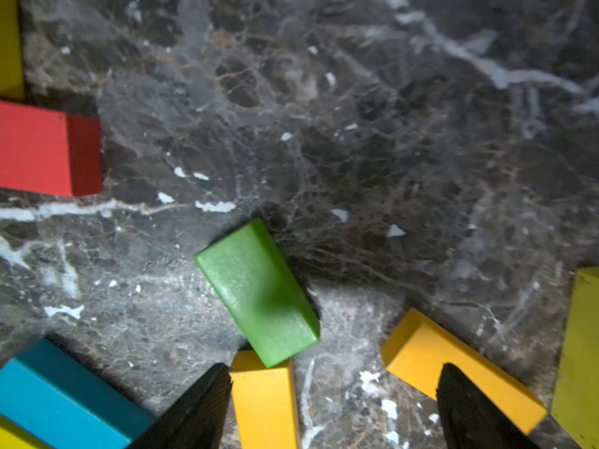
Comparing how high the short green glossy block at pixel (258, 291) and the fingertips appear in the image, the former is higher.
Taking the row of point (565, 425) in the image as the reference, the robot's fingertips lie above it.
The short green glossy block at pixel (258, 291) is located 1.7 inches from the end effector's fingertips.
